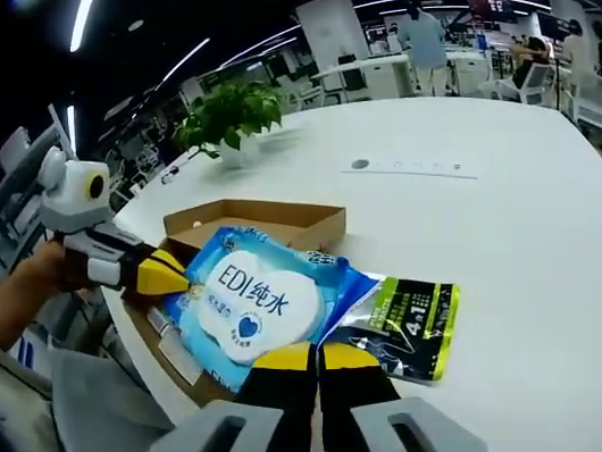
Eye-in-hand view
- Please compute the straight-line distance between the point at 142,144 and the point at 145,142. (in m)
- The distance is about 0.107 m.
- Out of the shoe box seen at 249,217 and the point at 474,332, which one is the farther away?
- The shoe box seen at 249,217 is the more distant one.
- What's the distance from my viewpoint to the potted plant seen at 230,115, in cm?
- It's roughly 64.3 cm from the lens.
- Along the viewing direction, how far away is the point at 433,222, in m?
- The camera is 0.317 m from the point at 433,222.
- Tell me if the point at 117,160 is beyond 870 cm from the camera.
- No.
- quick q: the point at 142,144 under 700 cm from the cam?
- Yes.
